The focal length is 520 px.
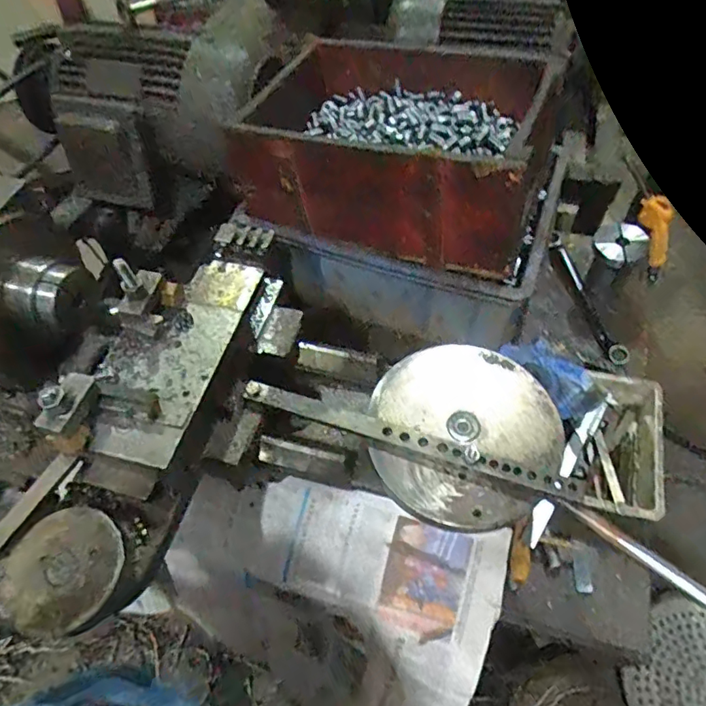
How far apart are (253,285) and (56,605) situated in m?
0.367

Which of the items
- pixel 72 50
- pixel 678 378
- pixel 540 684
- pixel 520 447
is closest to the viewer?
pixel 520 447

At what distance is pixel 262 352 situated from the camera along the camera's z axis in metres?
0.567

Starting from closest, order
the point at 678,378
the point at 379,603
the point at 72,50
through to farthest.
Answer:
the point at 379,603 → the point at 72,50 → the point at 678,378

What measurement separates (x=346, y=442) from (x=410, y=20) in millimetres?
691

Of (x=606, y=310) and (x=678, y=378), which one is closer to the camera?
(x=606, y=310)

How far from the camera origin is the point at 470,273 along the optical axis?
63.6cm

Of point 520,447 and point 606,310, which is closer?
point 520,447

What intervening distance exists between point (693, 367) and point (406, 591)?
4.335 feet

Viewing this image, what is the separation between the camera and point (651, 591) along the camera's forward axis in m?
1.163

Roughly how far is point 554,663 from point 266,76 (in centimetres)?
124.4

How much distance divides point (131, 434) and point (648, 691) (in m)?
1.211

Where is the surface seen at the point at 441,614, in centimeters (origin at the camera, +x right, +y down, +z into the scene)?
(9.2, 27.2, 54.3)

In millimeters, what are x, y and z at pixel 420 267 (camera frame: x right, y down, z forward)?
(82, -104, 639)

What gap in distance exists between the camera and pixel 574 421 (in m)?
0.611

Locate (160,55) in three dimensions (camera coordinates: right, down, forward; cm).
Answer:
(-24.6, -37.9, 66.6)

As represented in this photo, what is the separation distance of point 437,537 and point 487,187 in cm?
37.5

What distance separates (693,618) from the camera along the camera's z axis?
1.136 meters

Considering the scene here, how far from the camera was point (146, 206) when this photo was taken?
0.753 meters

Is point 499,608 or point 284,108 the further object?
point 284,108

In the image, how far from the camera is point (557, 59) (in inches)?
31.58

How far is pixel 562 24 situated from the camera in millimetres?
796

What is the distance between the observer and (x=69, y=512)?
45.7cm
